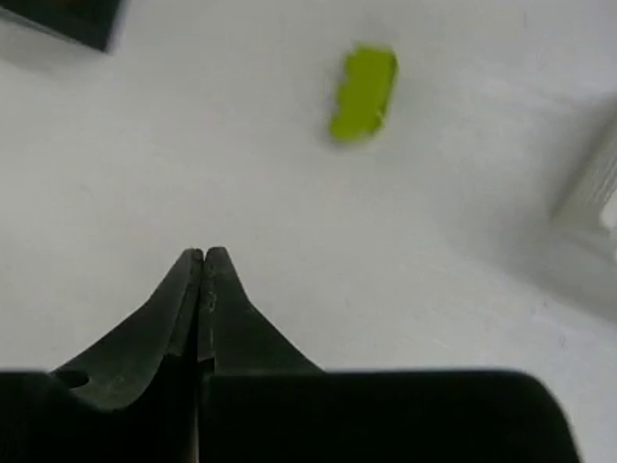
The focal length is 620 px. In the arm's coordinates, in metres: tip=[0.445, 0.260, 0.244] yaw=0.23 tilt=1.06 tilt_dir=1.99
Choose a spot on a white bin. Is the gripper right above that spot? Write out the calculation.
White bin: pixel (614, 184)
Where the gripper would land: (336, 269)
Gap right in the picture ≈ 0.111 m
Gap up in the picture ≈ 0.026 m
Picture right, in the arm's axes = (cos(yaw), sin(yaw)) = (cos(0.23), sin(0.23)) = (0.974, 0.228)
Picture up, in the arm's axes = (-sin(yaw), cos(yaw)) = (-0.228, 0.974)
Move = gap right * picture right + gap up * picture up = 0.111 * (0.974, 0.228) + 0.026 * (-0.228, 0.974) = (0.102, 0.051) m
Goal = tip + move = (0.445, 0.260) + (0.102, 0.051) = (0.547, 0.311) m
Distance to move = sqrt(0.102^2 + 0.051^2) = 0.114 m
Lined up (within 0.02 m)? 0.114 >= 0.02, so no
